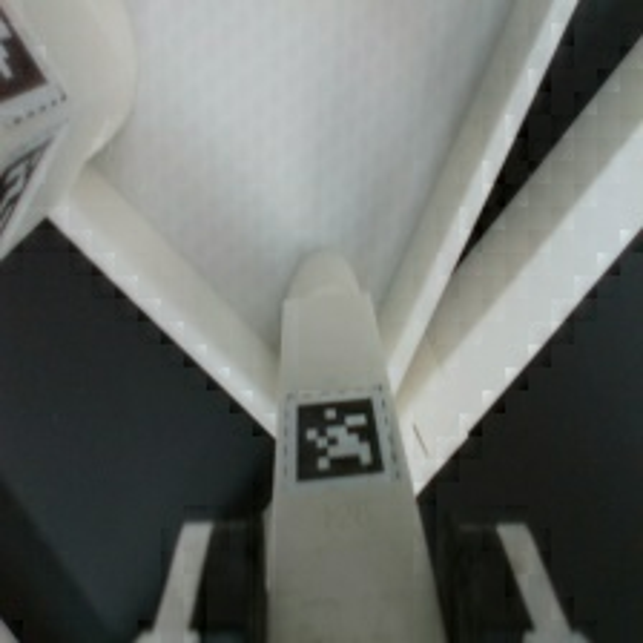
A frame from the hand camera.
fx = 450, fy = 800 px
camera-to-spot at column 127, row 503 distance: 20.9 cm
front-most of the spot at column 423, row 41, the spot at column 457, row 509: The spot at column 423, row 41
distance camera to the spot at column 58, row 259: 18.2 cm
